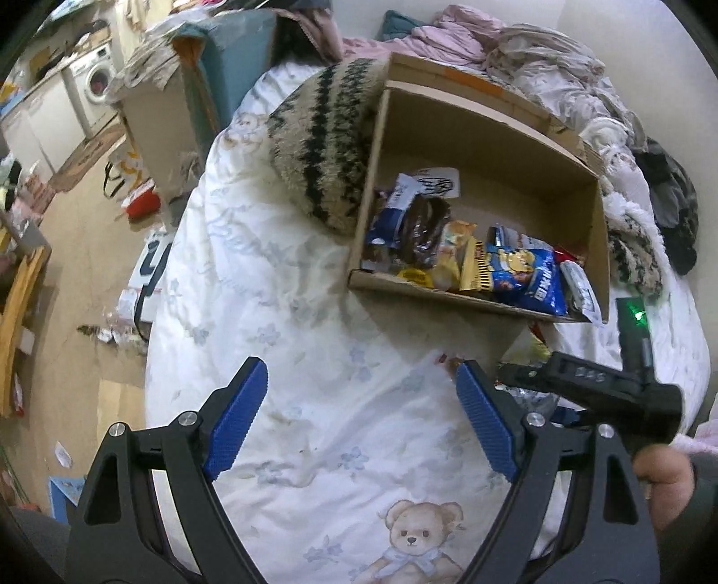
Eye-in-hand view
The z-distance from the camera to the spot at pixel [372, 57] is 0.799 m.
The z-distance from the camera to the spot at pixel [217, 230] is 0.290 m.
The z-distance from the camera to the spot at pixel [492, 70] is 0.936 m.
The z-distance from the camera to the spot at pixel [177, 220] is 0.672 m.
